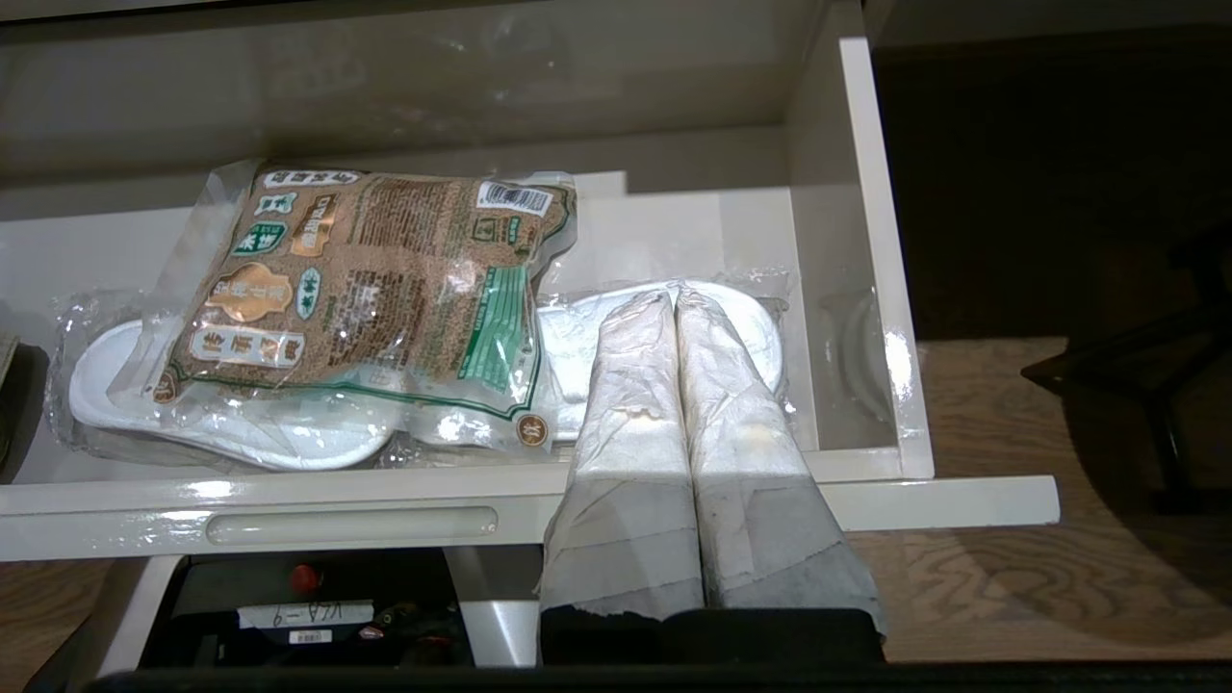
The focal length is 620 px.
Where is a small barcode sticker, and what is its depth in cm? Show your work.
Pixel: (527, 200)
Edge pixels: (479, 194), (550, 204)
Size in the image = sqrt((550 - 479)^2 + (204 - 194)^2) = 72 px
Physical size ≈ 5.5 cm
Distance = focal length * physical size / size in the image = 620 * 5.5 / 72 = 47.4 cm
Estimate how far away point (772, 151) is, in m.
0.51
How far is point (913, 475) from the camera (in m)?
0.31
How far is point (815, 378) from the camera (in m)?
0.46
